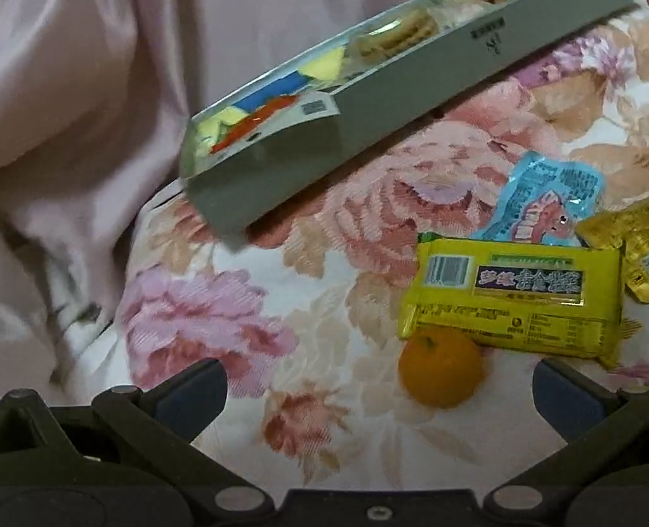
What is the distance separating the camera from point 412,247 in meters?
0.26

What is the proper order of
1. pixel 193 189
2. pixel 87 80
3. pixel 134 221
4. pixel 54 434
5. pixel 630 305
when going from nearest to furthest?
pixel 54 434, pixel 630 305, pixel 193 189, pixel 87 80, pixel 134 221

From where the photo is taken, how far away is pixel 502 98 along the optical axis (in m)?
0.25

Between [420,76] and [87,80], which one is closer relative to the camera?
[420,76]

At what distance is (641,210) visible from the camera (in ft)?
0.68

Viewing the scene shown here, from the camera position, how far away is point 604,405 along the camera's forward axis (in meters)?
0.09

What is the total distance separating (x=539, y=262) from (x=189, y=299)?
18.9 centimetres

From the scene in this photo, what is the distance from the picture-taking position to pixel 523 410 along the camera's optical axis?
7.09 inches

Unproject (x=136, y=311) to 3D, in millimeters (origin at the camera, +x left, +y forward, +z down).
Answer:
(113, 268, 29)

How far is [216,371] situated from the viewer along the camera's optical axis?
135mm

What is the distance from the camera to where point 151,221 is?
333mm

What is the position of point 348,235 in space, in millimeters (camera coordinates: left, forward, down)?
(-13, 261, -15)

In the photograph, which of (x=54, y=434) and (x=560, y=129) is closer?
(x=54, y=434)

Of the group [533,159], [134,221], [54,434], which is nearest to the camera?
[54,434]

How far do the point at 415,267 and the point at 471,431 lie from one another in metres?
0.10

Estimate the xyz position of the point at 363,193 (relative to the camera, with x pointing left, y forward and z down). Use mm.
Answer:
(-21, 258, -39)

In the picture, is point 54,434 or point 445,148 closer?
point 54,434

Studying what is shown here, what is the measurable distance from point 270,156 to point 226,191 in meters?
0.03

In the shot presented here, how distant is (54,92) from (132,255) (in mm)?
132

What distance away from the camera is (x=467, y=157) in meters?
0.26

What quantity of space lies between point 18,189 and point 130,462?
1.002 feet

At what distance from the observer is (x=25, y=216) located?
0.30 meters

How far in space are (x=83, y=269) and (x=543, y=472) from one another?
1.143ft
